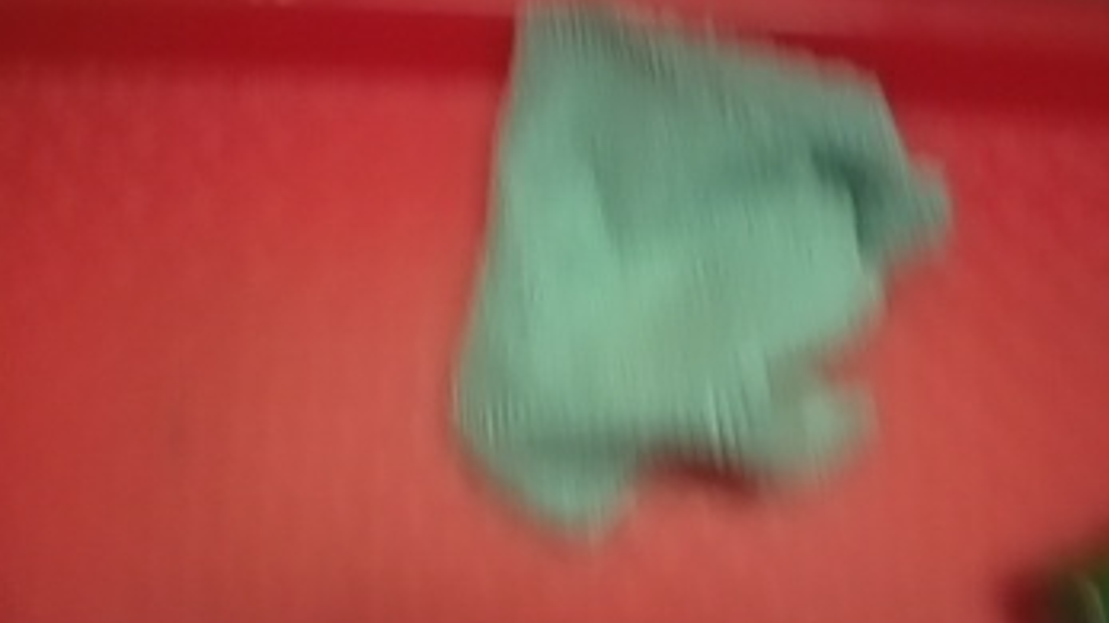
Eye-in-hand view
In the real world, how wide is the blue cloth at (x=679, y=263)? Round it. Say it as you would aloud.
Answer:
six centimetres
